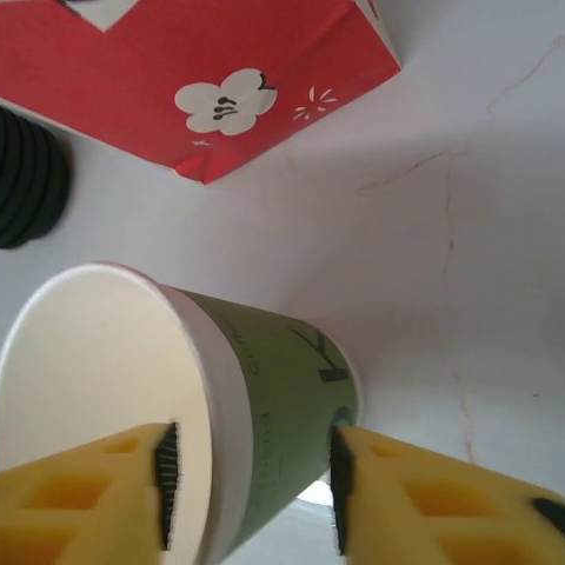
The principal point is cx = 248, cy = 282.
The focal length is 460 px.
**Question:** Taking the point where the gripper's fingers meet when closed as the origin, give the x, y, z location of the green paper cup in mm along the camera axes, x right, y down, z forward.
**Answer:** (-46, -11, 56)

